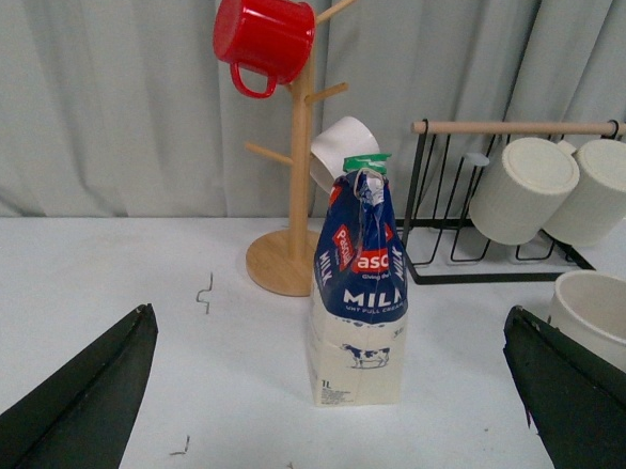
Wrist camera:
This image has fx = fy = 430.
Input: Check the distance from my fingertips to the cup at <264, 31>.
Output: 0.31m
